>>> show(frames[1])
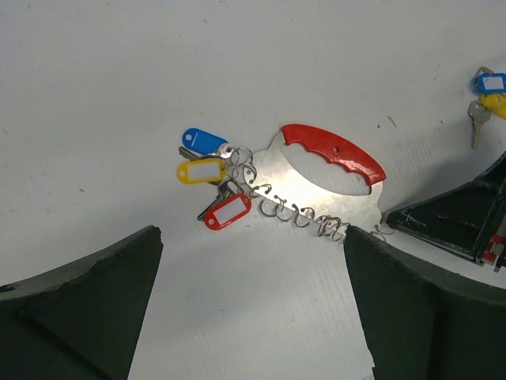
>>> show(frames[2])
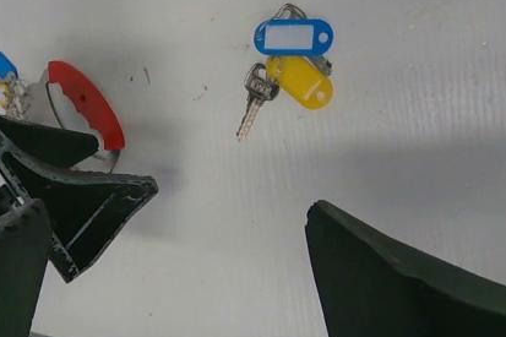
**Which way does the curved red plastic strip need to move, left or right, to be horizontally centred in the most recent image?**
right

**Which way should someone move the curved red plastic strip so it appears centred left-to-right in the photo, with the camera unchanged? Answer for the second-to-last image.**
left

